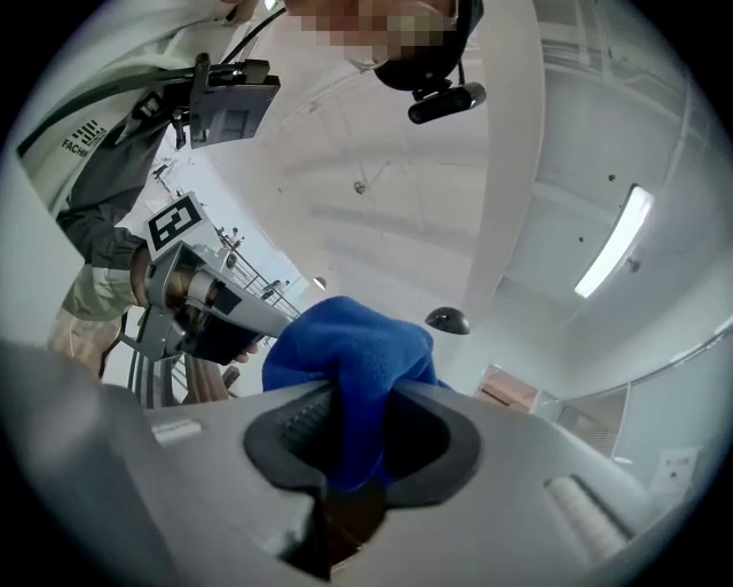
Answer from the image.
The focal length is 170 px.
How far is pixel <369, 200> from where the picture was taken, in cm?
292.4
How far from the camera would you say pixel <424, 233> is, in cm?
278.6
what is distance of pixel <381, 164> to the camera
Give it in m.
2.308
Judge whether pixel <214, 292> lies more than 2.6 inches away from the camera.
yes
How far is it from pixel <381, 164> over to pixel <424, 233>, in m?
1.310
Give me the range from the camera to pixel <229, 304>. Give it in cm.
12.4
